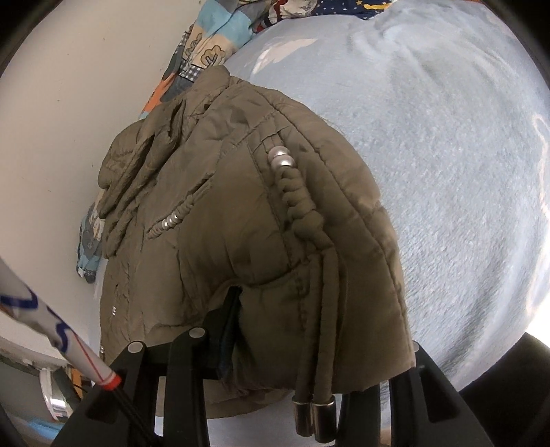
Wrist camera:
Query: How far back from the lens is the point at (274, 238) in mm? No need to be exact. Digits only.
Result: 88
Query: How far into the scene is the point at (426, 95), counting from the camera in mm? No need to be exact. Digits only.
Result: 85
Query: Can you estimate how far the point at (274, 238) is from the point at (339, 84) in mm? No need to be exact. Digits only.
Result: 148
Query: distance the point at (426, 95) and the point at (175, 217)
Answer in mm. No need to be exact. Digits only.
Result: 208
Query: Ranking the point at (175, 217) and the point at (339, 97) by distance from the camera, which comes out farther?
Result: point at (175, 217)
Query: So is the point at (339, 84) further from the camera than 94mm, would you say? Write 1 for yes and 0 for no.
Result: 1
Query: How far away does the point at (182, 300) sit from the point where this was shot in mm? No need to be exact. Digits only.
Result: 133
Query: What's the distance to the point at (323, 359) from the camera position in mm? No need to be exact. Digits only.
Result: 59
